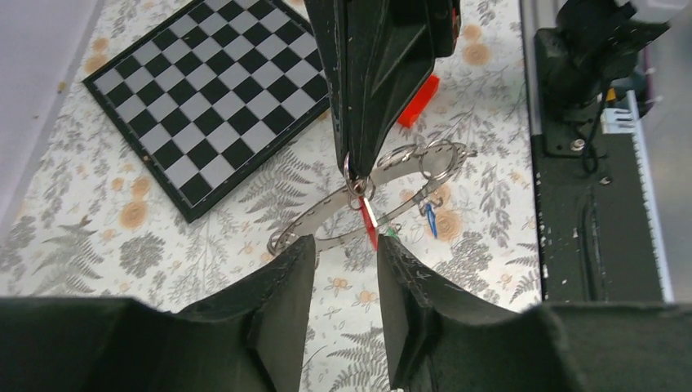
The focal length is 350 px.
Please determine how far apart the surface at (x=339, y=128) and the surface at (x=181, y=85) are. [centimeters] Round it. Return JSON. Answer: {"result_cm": 46}
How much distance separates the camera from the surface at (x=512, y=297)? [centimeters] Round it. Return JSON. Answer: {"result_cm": 39}
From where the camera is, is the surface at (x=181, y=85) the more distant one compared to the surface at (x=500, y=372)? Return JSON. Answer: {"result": true}
